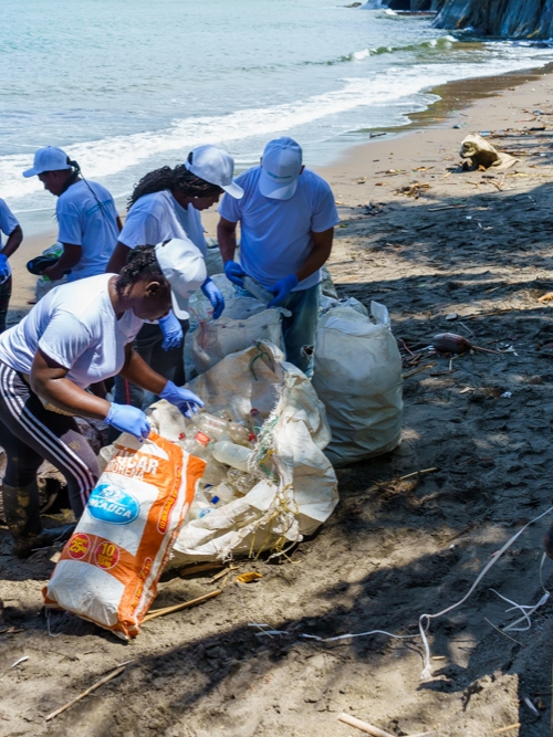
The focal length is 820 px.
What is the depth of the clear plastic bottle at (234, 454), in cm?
369.3
